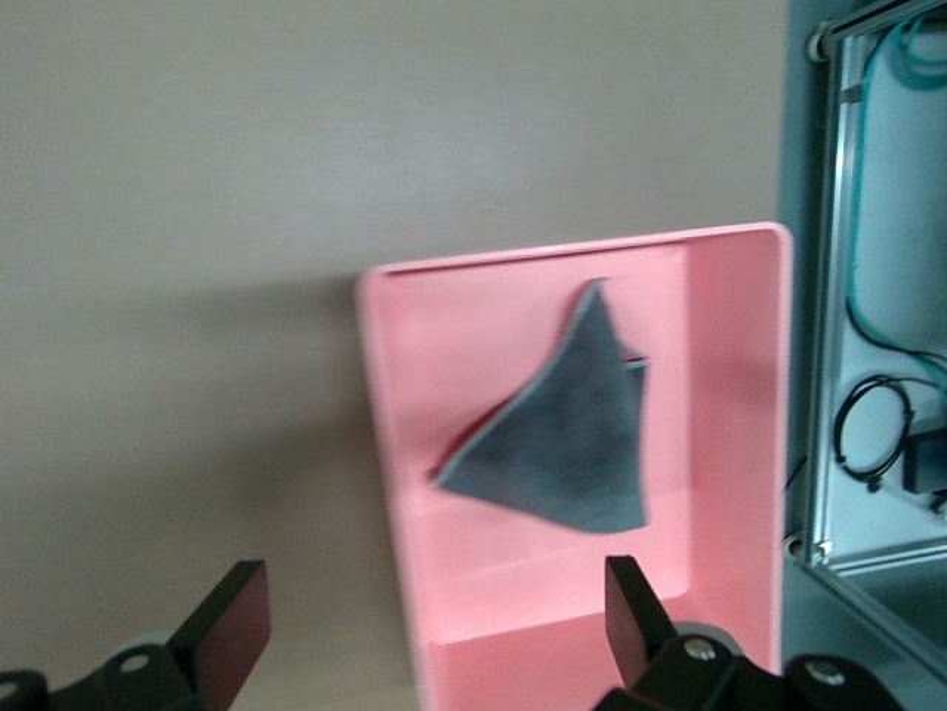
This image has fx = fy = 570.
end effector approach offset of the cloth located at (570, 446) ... 10.1 inches.
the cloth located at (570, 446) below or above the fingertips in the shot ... Above.
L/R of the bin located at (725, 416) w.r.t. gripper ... Right.
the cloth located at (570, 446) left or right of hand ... Right.
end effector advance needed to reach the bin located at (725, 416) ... 9.5 inches.
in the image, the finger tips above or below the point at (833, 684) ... Above.
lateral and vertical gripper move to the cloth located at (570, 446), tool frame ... Right by 3.2 inches / down by 1.4 inches.
